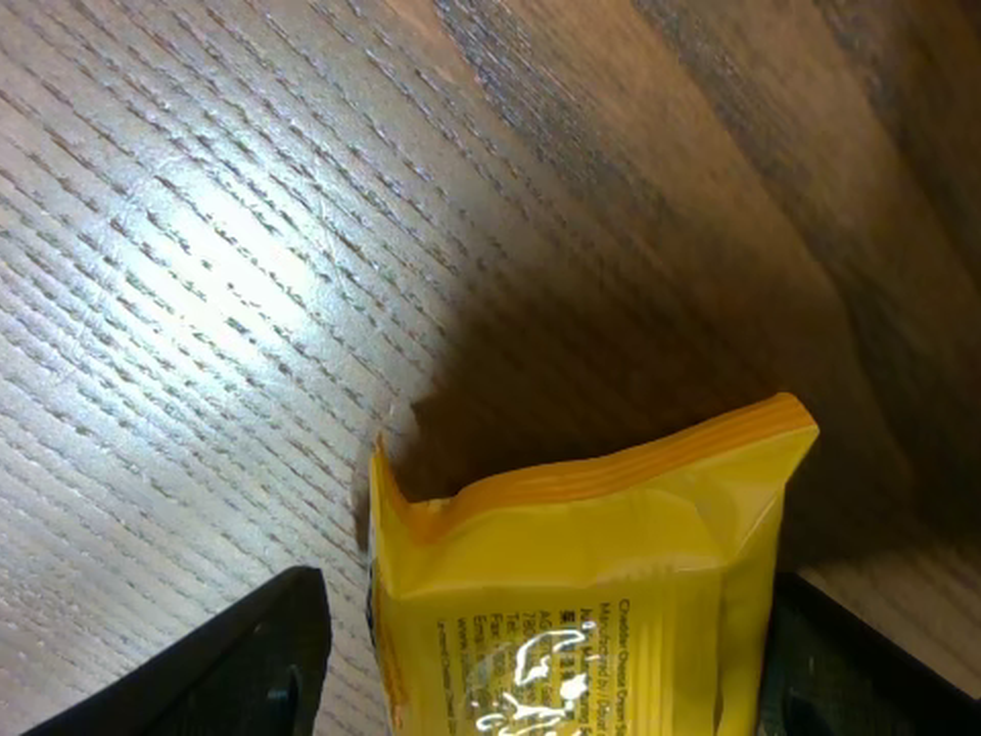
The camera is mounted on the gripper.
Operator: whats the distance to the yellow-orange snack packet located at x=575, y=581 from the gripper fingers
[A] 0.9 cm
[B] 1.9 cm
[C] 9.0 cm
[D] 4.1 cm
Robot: [B]
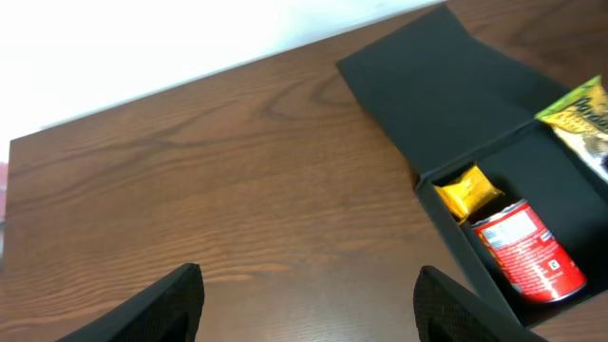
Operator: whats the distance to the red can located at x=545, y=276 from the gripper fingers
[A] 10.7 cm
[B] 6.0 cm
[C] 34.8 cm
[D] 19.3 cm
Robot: [C]
